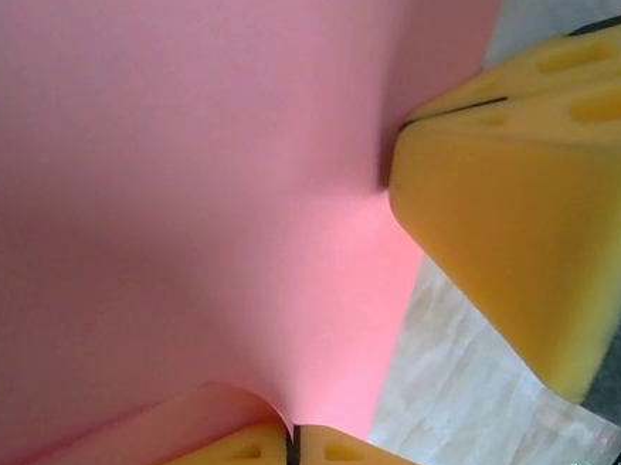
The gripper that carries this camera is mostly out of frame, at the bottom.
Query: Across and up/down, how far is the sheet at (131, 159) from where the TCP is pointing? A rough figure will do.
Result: Left by 1in, up by 2in.
